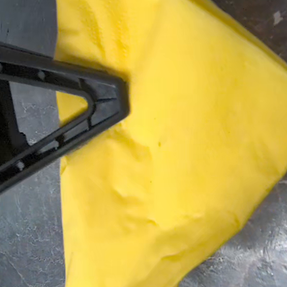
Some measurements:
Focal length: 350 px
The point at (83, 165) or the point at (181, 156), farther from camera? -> point at (83, 165)
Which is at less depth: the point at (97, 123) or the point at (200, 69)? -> point at (200, 69)
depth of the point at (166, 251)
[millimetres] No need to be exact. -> 124
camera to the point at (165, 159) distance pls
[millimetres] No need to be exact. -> 123
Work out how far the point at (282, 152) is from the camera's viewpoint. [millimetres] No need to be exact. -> 99
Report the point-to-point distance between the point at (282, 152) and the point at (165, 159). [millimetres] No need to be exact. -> 41
